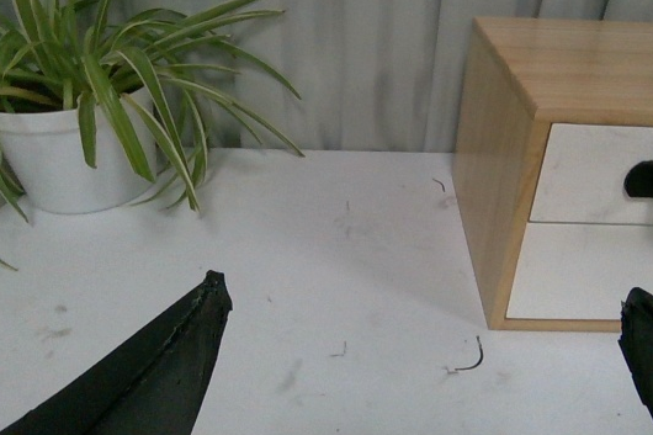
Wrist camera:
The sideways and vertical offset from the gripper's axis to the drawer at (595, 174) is 147 mm right and 98 mm down.
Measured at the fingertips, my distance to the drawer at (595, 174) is 282 mm.
